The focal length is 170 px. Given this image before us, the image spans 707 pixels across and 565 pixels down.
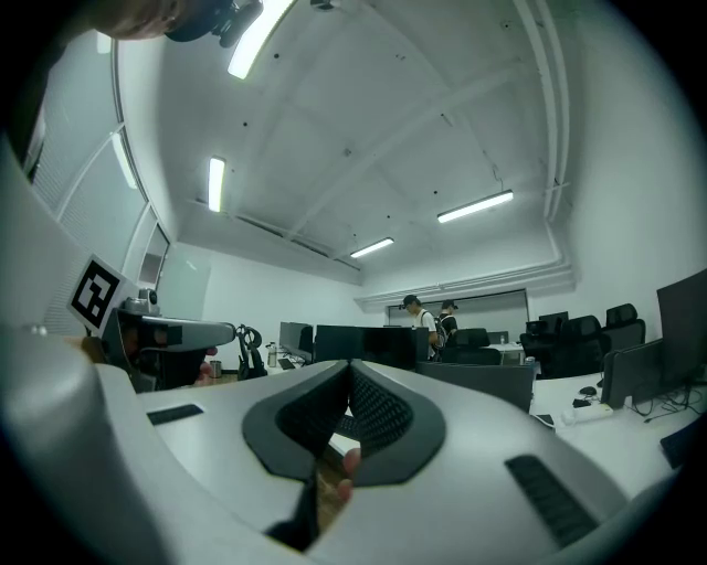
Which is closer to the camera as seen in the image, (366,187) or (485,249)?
(366,187)

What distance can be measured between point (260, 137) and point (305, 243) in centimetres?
302.4

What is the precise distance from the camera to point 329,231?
13.288 ft

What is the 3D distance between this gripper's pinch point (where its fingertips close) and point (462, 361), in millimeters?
1646

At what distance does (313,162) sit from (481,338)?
3.136m

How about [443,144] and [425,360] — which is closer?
[425,360]

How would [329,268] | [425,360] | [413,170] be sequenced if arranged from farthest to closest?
[329,268], [413,170], [425,360]

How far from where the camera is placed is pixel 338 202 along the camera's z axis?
10.237ft

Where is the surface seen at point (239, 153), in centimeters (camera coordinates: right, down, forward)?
(-188.1, -205.3, 203.1)

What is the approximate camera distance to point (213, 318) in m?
2.679

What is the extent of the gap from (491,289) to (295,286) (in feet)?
14.882

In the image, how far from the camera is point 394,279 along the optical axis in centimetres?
472.3

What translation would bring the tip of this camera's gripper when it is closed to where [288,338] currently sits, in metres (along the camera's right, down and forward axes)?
(-0.911, 0.791, 2.093)

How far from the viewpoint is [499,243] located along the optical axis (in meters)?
2.760

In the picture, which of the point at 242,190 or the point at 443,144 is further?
the point at 242,190

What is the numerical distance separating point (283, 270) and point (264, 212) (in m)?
1.485

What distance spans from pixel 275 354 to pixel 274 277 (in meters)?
2.669

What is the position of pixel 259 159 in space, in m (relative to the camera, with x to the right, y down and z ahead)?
(-1.554, -1.961, 2.175)

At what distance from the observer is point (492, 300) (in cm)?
296.3

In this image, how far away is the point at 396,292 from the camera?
4097 mm

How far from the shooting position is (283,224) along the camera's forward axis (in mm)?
3880

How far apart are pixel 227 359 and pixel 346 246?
398.0cm

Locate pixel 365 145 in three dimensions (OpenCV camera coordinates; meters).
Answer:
(0.159, -1.885, 1.978)

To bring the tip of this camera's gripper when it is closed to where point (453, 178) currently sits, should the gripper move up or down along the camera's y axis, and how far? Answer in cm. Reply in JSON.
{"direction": "up", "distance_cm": 169.6}

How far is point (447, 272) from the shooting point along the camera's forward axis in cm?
358.6

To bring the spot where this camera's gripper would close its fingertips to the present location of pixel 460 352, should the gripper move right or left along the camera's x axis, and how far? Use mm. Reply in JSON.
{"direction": "right", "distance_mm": 969}

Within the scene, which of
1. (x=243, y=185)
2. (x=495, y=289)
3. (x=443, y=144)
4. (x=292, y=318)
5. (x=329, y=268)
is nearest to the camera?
(x=443, y=144)
